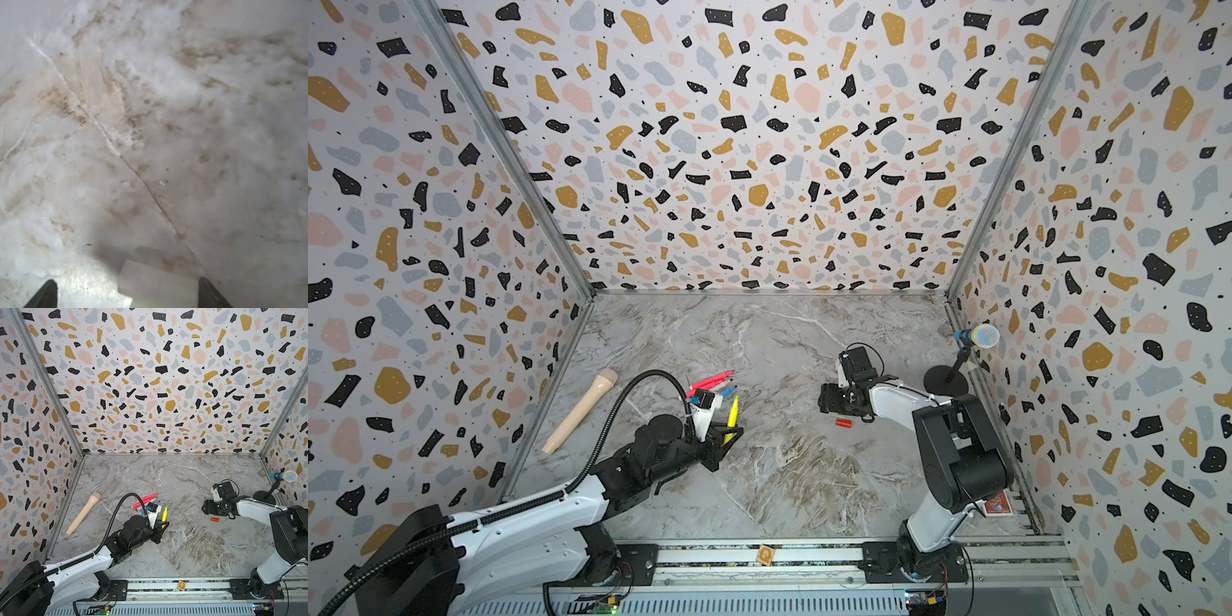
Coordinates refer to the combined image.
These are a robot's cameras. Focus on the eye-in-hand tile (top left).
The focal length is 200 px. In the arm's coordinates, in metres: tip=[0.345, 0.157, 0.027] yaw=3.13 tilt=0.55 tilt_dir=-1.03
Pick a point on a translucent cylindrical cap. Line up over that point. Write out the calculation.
Translucent cylindrical cap: pixel (157, 287)
Going straight down, the gripper lands at: (135, 278)
Error right in the image ≈ 0.012 m
Error up in the image ≈ -0.003 m
Image right, in the arm's axes = (cos(yaw), sin(yaw)) = (cos(3.13), sin(3.13)) = (-1.000, 0.012)
Image up, in the arm's axes = (-sin(yaw), cos(yaw)) = (-0.012, -1.000)
Move = error right · image right + error up · image up = 0.012 · (-1.000, 0.012) + (-0.003) · (-0.012, -1.000) = (-0.012, 0.003) m
Target = tip + move = (0.345, 0.157) + (-0.012, 0.003) = (0.333, 0.160) m
Length of the move = √((-0.012)² + 0.003²) = 0.012 m
Lined up before the move (within 0.02 m)? 0.012 < 0.02, so yes
